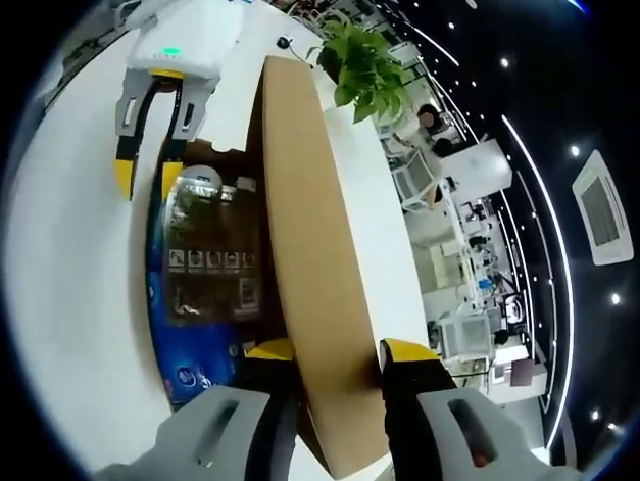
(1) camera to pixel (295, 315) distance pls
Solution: Approximately 83 millimeters
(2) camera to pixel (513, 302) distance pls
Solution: Approximately 1807 millimeters
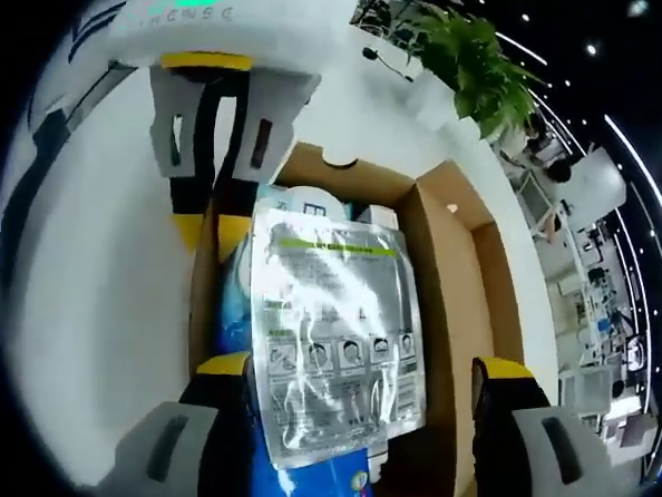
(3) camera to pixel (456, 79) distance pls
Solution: Approximately 351 millimeters
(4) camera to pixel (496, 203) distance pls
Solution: Approximately 523 millimeters
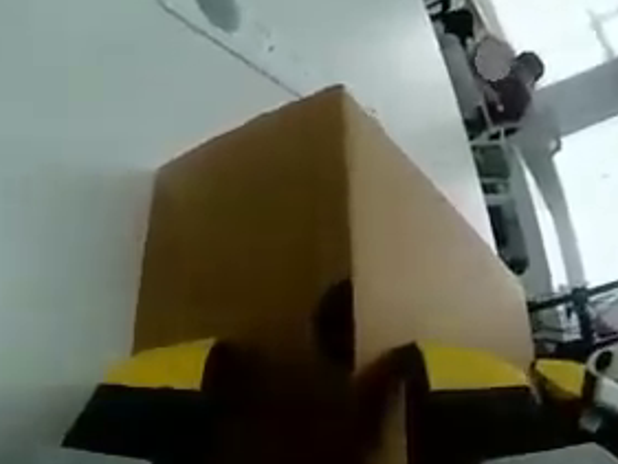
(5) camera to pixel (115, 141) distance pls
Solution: Approximately 178 millimeters
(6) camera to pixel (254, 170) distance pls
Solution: Approximately 151 millimeters
